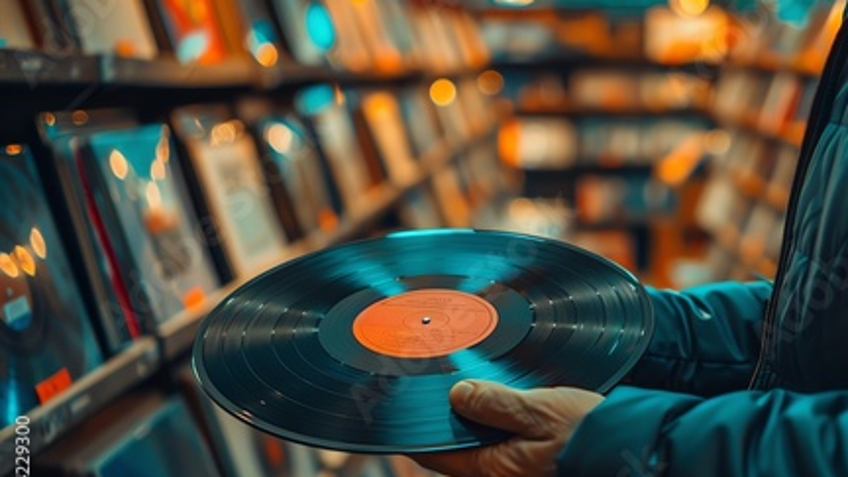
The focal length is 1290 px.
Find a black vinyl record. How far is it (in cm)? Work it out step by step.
Location: (417, 336)
Opposite edges: (197, 368), (648, 301)
Apparent size = sqrt((648 - 197)**2 + (368 - 301)**2) = 456 px
Physical size ~ 30.0 cm
Distance from the camera = focal length * physical size / apparent size = 1290 * 30.0 / 456 = 84.9 cm
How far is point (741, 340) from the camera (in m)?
0.945
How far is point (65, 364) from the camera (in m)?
0.982
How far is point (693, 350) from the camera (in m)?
0.939
